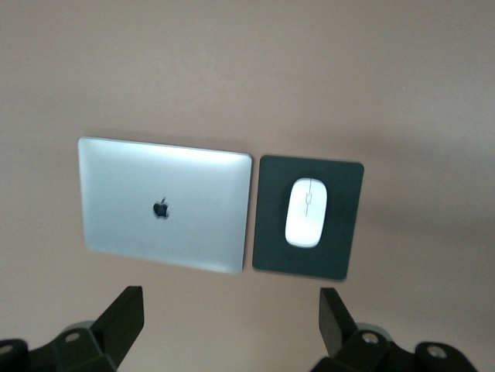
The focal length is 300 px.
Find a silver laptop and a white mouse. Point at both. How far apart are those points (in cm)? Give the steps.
Silver laptop: at (164, 203), depth ≈ 51.7 cm
White mouse: at (306, 211), depth ≈ 48.1 cm
Offset in the image plane ≈ 23.9 cm
Depth offset = 51.7 − 48.1 = 3.6 cm
Straight-line distance = √(offset in the image plane² + depth offset²) = √(23.9² + 3.6²) = 24.2 cm
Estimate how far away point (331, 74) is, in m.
0.439
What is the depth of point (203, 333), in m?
0.581
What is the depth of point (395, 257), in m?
0.493
